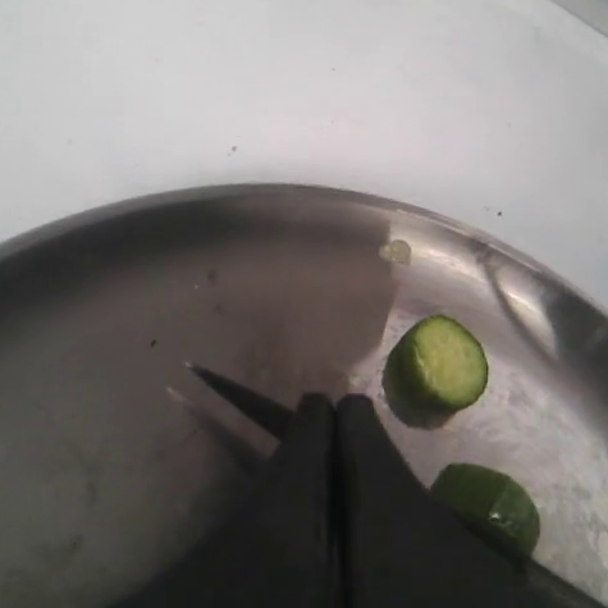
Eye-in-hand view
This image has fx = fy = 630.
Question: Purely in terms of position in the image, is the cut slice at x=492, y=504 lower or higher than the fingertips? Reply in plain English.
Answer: The cut slice at x=492, y=504 is lower in the image.

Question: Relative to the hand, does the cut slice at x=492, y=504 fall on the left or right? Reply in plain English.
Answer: To center on the cut slice at x=492, y=504, the arm must translate right.

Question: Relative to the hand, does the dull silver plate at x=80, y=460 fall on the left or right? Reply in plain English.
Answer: To center on the dull silver plate at x=80, y=460, the arm must translate left.

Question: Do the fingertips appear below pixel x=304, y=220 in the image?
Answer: Yes.

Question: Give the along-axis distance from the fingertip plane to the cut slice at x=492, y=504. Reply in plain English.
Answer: In the pointing direction, the distance still to close between the jaws and the cut slice at x=492, y=504 is 13mm.

